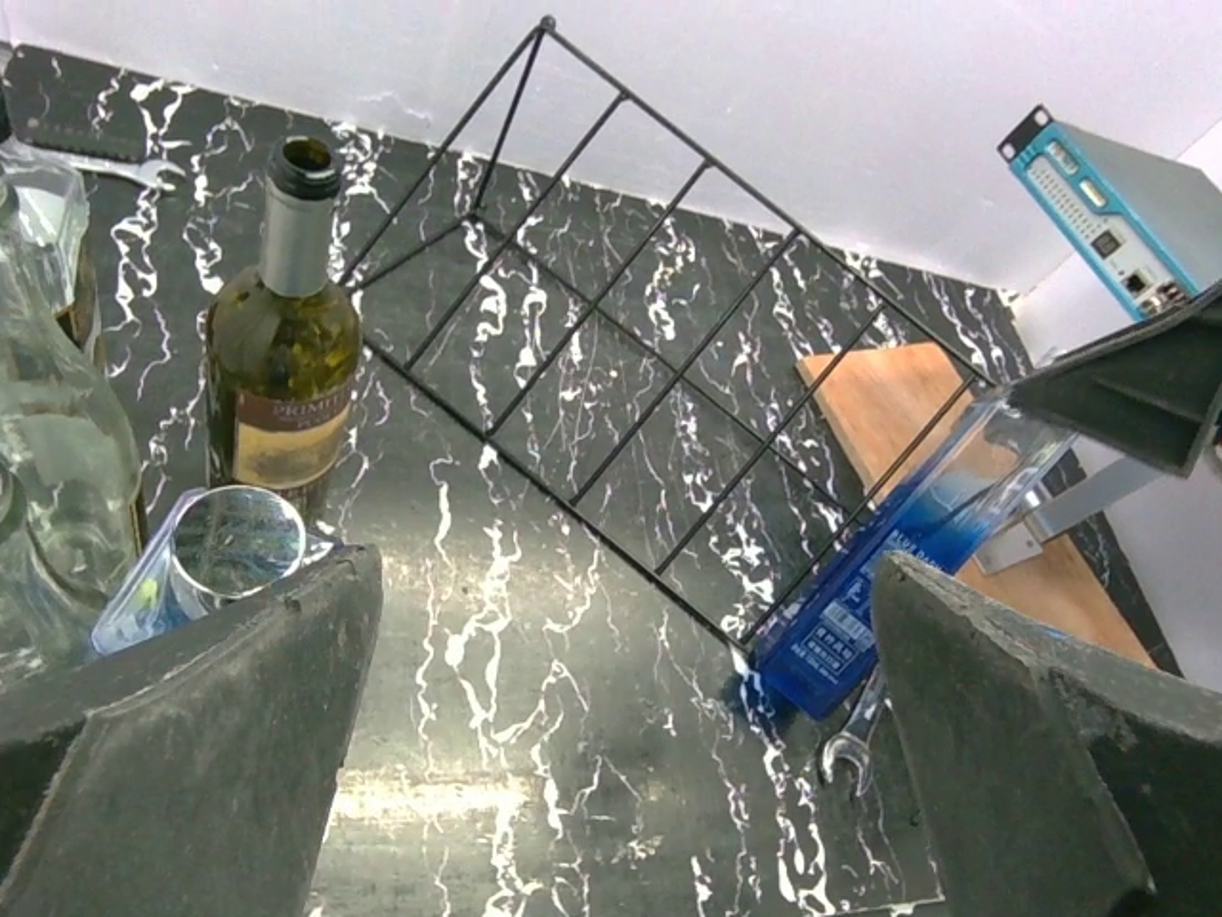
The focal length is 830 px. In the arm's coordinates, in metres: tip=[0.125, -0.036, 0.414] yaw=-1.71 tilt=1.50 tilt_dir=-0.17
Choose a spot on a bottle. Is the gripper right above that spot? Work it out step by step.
Bottle: pixel (283, 319)
Where the gripper would land: (331, 888)
Gap right in the image ~ -0.091 m
Gap up in the image ~ 0.207 m
Image right, in the arm's axes = (cos(yaw), sin(yaw)) = (cos(-1.71), sin(-1.71)) = (-0.139, -0.990)
Image up, in the arm's axes = (-sin(yaw), cos(yaw)) = (0.990, -0.139)
Move = gap right * image right + gap up * image up = -0.091 * (-0.139, -0.990) + 0.207 * (0.990, -0.139) = (0.218, 0.061) m
New position = tip + move = (0.125, -0.036) + (0.218, 0.061) = (0.343, 0.025) m
Distance to move = sqrt(0.218**2 + 0.061**2) = 0.226 m
Lined up (within 0.02 m)? 0.226 >= 0.02, so no
